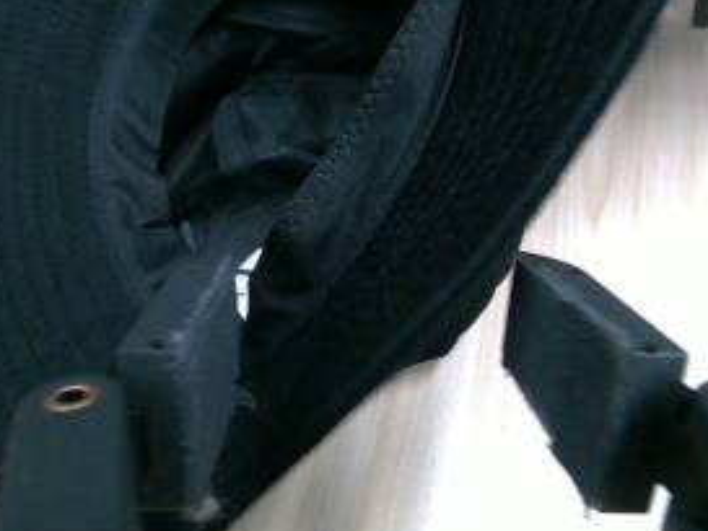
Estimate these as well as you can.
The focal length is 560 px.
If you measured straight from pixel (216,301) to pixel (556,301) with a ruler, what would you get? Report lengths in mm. 53
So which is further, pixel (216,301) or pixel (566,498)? pixel (566,498)
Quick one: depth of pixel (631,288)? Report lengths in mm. 221
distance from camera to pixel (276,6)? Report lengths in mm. 250
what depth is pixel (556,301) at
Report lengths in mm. 89
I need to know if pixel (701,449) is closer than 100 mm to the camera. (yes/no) yes
